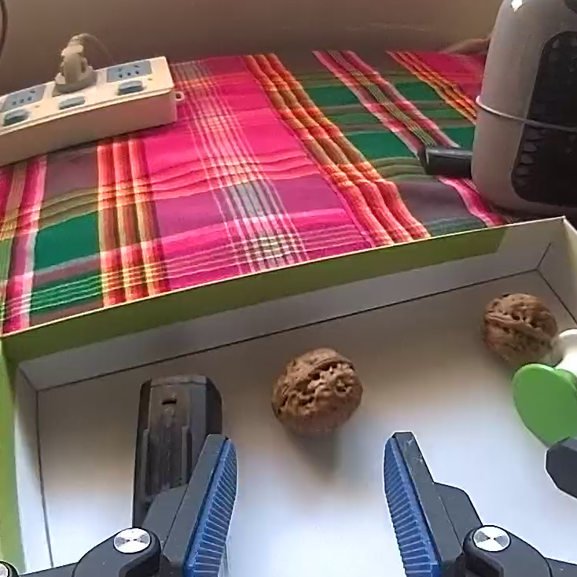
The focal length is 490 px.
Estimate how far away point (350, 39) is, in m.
0.45
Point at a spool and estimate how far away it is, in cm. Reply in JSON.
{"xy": [550, 398], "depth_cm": 15.5}
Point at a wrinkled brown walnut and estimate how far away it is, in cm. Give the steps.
Pixel: (318, 387)
Opposite edges: (290, 429), (343, 357)
Span in pixels = sqrt((343 - 290)**2 + (429 - 357)**2) = 89 px
Physical span ~ 2.9 cm
Depth = focal length * physical span / span in pixels = 490 * 2.9 / 89 = 16.0 cm
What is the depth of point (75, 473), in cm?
14.9
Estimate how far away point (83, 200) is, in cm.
24.3
